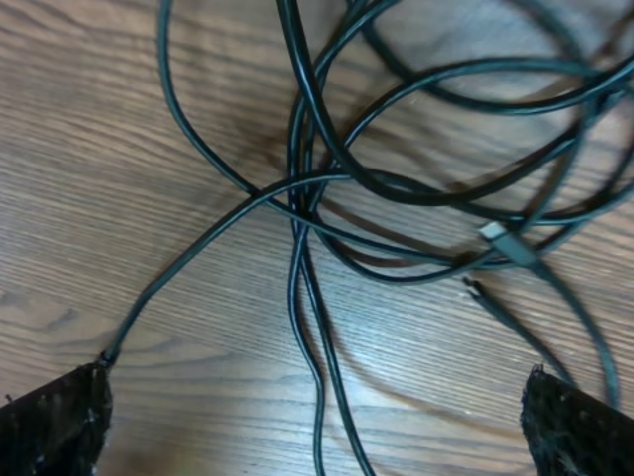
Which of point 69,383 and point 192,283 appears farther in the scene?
point 192,283

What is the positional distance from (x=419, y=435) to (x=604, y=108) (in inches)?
7.37

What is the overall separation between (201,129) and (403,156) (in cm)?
8.9

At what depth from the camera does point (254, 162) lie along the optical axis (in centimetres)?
19.4

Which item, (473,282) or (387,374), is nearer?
(473,282)

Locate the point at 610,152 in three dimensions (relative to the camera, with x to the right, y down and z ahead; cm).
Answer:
(11.7, -3.4, 16.8)

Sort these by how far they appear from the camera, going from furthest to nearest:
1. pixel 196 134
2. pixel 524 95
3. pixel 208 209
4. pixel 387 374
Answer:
pixel 387 374 → pixel 208 209 → pixel 196 134 → pixel 524 95

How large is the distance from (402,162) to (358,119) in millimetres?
27

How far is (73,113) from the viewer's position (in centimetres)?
19.8

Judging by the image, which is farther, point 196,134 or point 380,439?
point 380,439

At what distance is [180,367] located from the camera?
250 mm

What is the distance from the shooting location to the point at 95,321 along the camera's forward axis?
246 millimetres

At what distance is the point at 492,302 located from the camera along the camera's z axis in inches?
7.90

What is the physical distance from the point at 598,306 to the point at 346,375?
0.127m

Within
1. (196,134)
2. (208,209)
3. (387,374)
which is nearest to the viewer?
(196,134)

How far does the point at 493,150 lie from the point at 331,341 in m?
0.121

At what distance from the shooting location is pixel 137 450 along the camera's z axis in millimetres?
285

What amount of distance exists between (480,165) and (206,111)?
11.9 cm

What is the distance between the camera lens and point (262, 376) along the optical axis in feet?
0.796

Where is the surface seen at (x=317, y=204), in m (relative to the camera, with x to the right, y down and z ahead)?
(0.000, -0.015, 0.193)

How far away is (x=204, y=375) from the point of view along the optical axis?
0.250m

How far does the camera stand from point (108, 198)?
213 millimetres

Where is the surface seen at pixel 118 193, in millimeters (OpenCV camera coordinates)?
(-96, -22, 211)
